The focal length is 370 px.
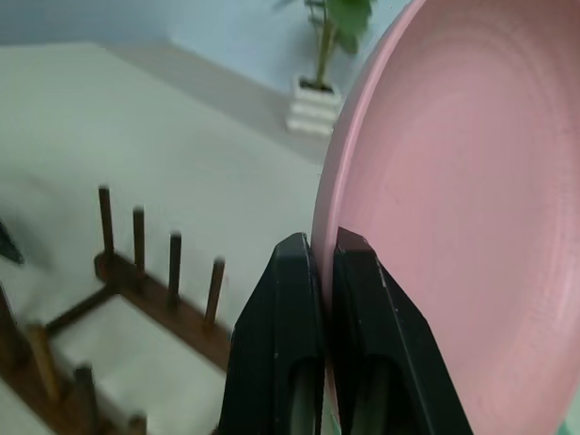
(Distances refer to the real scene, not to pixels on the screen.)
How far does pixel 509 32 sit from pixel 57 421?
31.2cm

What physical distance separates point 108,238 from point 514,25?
31.7cm

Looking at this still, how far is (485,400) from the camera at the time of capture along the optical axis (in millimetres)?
163

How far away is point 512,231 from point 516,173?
1.06 inches

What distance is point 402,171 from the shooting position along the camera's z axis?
0.125 m

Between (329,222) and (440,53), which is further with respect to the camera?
(440,53)

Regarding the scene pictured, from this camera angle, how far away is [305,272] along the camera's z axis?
0.242ft

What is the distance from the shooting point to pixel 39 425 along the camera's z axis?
0.768 ft

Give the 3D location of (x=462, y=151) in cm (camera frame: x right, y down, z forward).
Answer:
(6.5, -2.5, 14.2)

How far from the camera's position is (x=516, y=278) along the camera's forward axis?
0.179 m

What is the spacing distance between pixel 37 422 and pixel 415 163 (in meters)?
0.279

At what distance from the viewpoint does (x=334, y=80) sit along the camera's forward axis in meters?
0.729

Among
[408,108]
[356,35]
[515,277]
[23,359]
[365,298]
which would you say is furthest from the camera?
[356,35]

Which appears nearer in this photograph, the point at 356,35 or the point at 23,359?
the point at 23,359

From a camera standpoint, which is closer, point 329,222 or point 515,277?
point 329,222

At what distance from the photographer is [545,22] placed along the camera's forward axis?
0.473ft

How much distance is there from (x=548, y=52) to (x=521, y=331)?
0.127 metres

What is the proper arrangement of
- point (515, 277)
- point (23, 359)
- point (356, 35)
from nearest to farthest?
point (515, 277)
point (23, 359)
point (356, 35)

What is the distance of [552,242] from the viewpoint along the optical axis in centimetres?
19.0

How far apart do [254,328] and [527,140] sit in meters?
0.162

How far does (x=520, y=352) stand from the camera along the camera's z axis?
177 millimetres

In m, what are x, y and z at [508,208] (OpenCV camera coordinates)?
(0.097, -0.004, 0.166)

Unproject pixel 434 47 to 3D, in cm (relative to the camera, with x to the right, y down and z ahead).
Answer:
(4.7, -5.6, 12.1)
